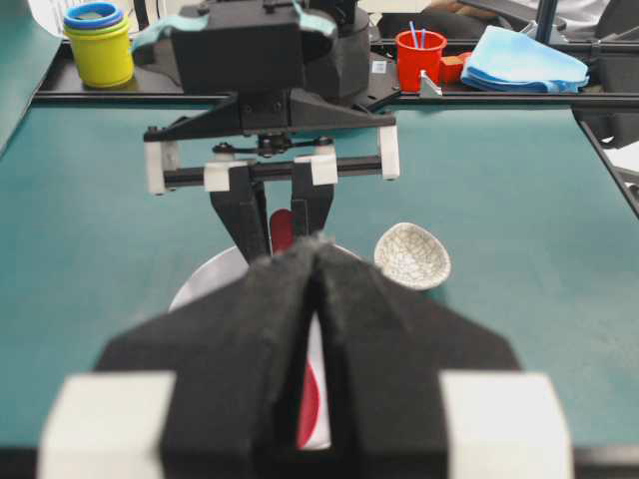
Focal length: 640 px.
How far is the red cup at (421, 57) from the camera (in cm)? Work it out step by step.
True span ≈ 5.9 cm
Edge pixels: (396, 57), (441, 57)
Span in pixels = 441 - 396 = 45 px
Depth = focal length × true span / span in pixels = 640 × 5.9 / 45 = 83.9 cm
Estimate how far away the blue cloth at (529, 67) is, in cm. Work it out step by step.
True span ≈ 15.8 cm
Edge pixels: (471, 54), (588, 81)
Span in pixels = √((588 - 471)² + (81 - 54)²) = 120 px
Depth = focal length × true span / span in pixels = 640 × 15.8 / 120 = 84.3 cm
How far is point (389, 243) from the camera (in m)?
0.559
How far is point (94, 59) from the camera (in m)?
0.821
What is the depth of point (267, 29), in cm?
29.4
